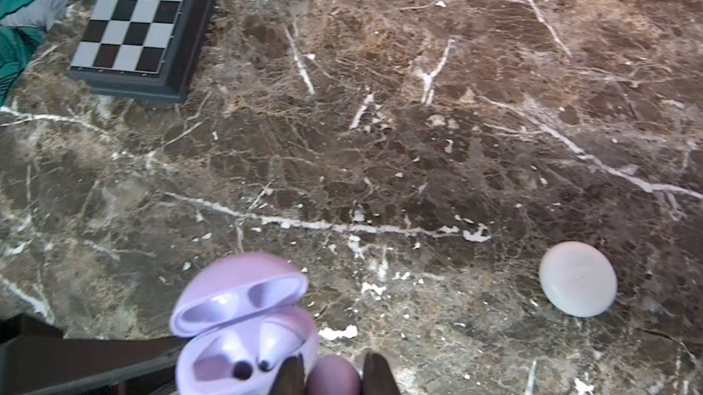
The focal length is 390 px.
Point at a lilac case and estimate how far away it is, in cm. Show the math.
Location: (242, 319)
Endpoints: (192, 337), (310, 315)
Size in the image = √((310 − 192)² + (337 − 315)²) = 120 px
Real size ≈ 4.1 cm
Depth = focal length × real size ÷ size in the image = 390 × 4.1 ÷ 120 = 13.3 cm
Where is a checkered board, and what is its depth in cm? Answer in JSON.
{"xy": [134, 57], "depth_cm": 41.2}
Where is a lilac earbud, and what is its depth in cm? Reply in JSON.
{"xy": [336, 380], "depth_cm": 9.1}
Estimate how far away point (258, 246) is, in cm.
35.8
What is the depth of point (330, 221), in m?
0.352
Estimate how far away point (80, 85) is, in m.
0.461
